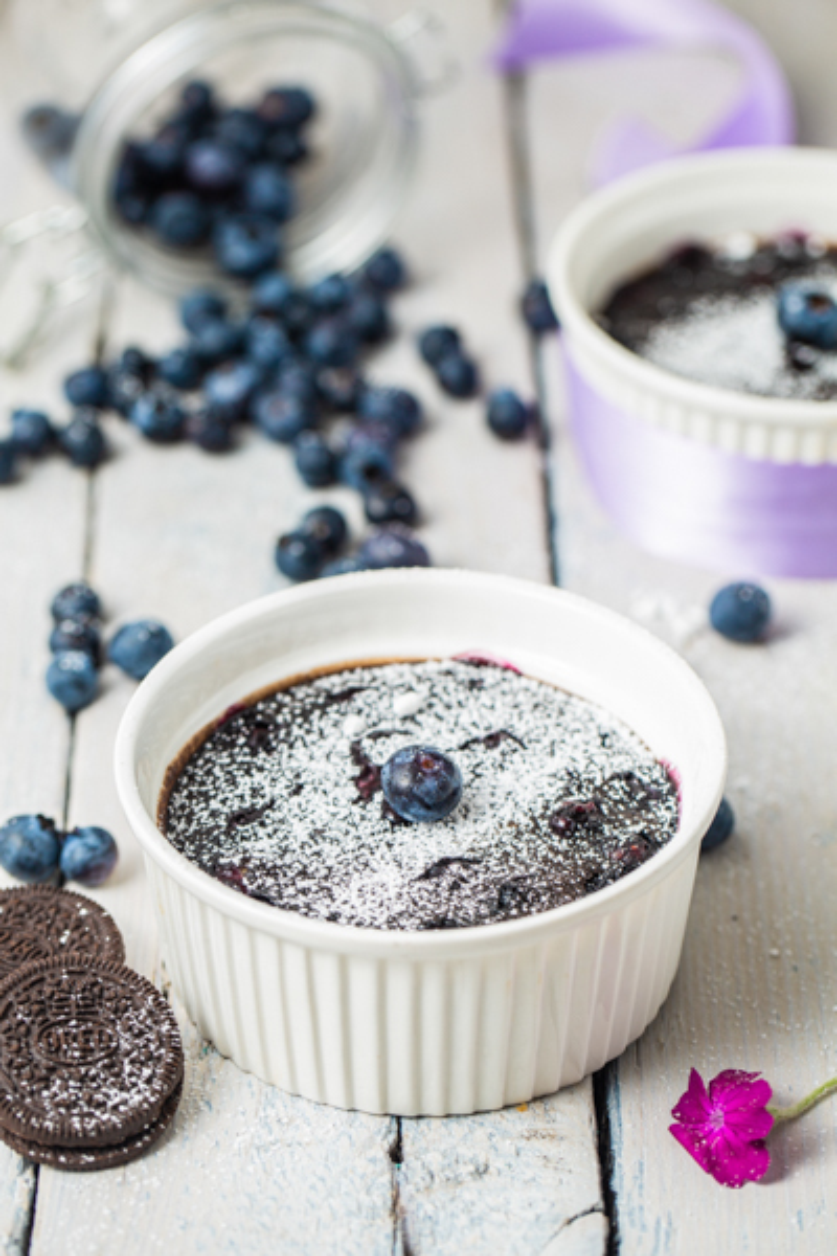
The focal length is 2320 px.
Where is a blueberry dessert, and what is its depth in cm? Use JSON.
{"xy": [419, 796], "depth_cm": 50.8}
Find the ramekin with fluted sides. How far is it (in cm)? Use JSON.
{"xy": [446, 976], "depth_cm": 47.7}
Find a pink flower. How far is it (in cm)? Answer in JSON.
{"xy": [727, 1125], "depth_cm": 50.0}
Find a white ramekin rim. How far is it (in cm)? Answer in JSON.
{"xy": [383, 936], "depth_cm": 46.9}
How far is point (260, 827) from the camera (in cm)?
52.2
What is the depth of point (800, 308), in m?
0.69
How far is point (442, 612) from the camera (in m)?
0.58
